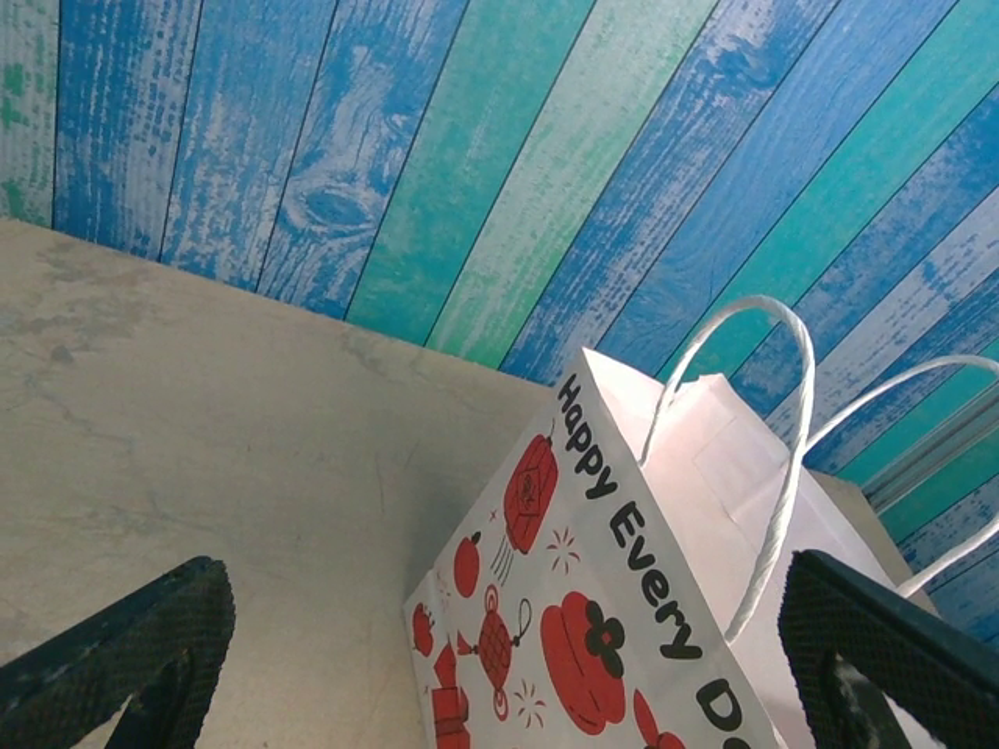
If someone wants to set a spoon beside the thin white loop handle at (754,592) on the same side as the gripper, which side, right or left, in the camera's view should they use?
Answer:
left
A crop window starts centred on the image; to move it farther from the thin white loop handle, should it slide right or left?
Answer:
left
